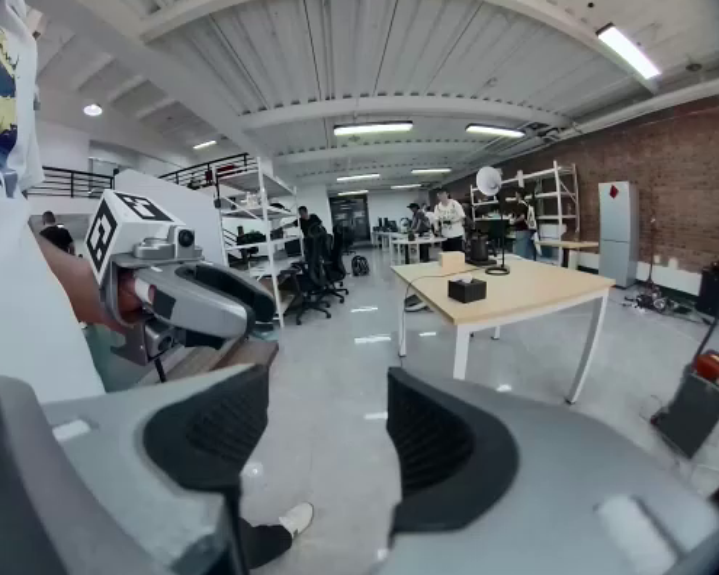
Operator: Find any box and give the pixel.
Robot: (468, 289)
